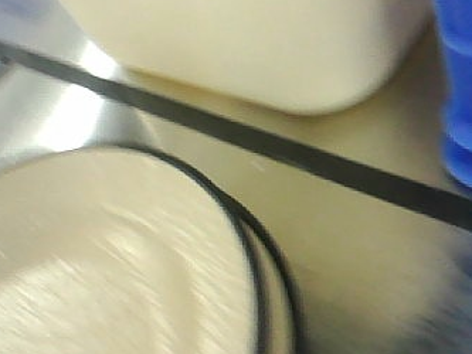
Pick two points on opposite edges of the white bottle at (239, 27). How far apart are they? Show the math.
Physical size ≈ 20.4 cm
Endpoints: (82, 27), (420, 27)
Apparent size = 420 − 82 = 338 px
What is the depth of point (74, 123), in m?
0.45
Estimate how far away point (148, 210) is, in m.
0.32
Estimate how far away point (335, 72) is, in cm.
35.2
